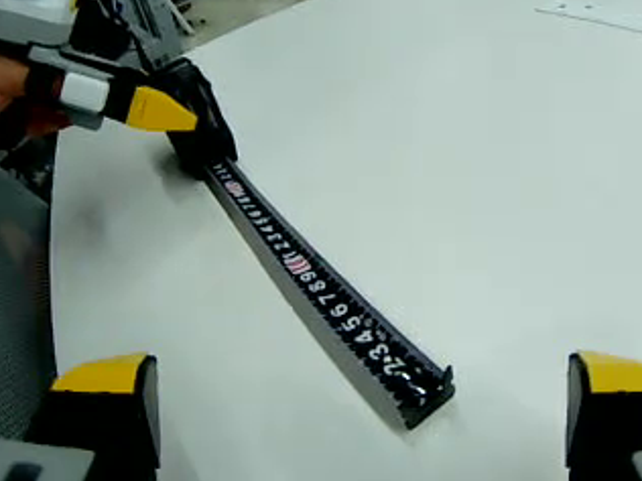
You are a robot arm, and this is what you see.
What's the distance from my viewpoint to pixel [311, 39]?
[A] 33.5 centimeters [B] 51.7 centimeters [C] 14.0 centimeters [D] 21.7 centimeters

[B] 51.7 centimeters

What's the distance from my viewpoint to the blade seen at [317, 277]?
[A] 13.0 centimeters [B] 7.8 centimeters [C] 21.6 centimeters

[C] 21.6 centimeters

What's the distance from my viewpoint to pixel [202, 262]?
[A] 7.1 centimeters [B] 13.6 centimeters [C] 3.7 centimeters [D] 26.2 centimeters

[D] 26.2 centimeters

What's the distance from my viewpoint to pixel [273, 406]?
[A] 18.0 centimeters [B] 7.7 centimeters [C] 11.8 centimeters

[A] 18.0 centimeters

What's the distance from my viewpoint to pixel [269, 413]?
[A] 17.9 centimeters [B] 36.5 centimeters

[A] 17.9 centimeters

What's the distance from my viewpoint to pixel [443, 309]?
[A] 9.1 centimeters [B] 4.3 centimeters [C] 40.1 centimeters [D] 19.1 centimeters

[D] 19.1 centimeters

